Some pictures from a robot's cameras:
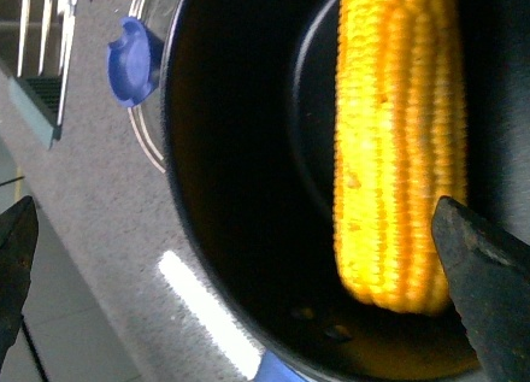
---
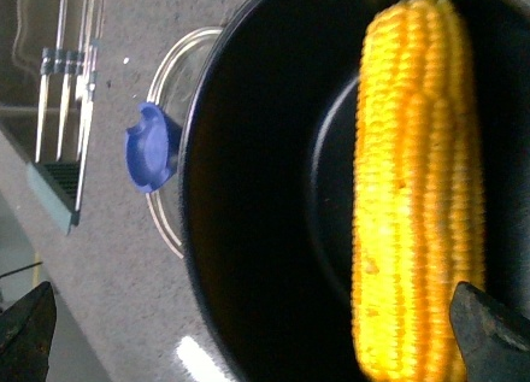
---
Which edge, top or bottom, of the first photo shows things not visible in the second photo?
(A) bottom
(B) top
A
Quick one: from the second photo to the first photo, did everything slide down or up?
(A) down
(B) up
B
